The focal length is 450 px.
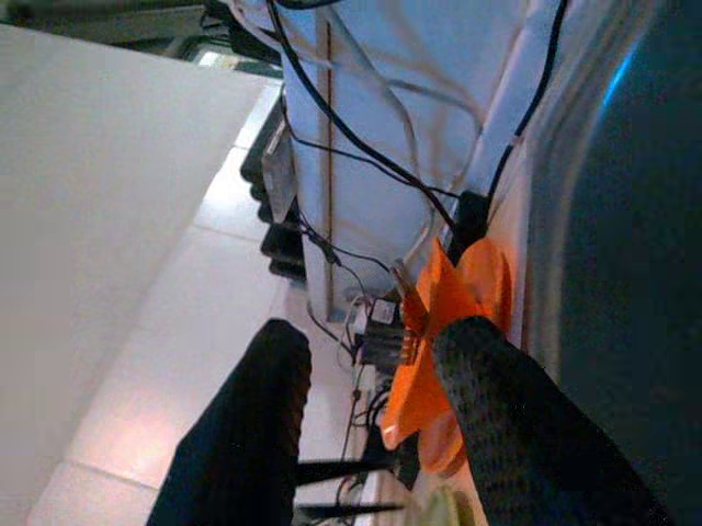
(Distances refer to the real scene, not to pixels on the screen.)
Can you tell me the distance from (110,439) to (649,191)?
96.3 centimetres

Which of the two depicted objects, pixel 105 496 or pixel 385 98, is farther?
pixel 105 496

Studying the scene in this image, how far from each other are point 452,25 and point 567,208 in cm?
18.1

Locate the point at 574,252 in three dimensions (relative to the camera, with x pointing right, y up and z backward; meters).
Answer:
(0.135, 0.003, -0.268)

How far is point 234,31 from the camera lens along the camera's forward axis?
0.436m

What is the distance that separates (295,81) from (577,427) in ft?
1.277

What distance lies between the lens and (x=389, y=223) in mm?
581

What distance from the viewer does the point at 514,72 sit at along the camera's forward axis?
36.3 centimetres

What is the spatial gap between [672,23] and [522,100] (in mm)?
157

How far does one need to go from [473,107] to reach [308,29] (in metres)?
0.165

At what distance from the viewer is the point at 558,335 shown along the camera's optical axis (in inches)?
9.93

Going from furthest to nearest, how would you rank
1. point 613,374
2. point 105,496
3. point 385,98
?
point 105,496, point 385,98, point 613,374

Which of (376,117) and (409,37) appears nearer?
(409,37)

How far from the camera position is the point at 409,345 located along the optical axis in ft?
1.032

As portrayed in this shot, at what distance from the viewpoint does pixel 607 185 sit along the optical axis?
0.265 metres

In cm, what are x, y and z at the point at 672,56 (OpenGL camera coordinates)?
(16.3, 10.3, -22.5)

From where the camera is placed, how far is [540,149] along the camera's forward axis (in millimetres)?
329

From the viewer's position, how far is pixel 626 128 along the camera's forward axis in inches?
9.92

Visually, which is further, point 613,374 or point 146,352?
point 146,352

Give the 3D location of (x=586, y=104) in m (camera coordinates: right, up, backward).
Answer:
(0.142, 0.093, -0.267)

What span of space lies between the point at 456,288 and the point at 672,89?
18.3 cm

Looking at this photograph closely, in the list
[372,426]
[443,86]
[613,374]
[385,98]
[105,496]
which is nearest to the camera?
[613,374]

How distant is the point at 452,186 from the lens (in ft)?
1.650
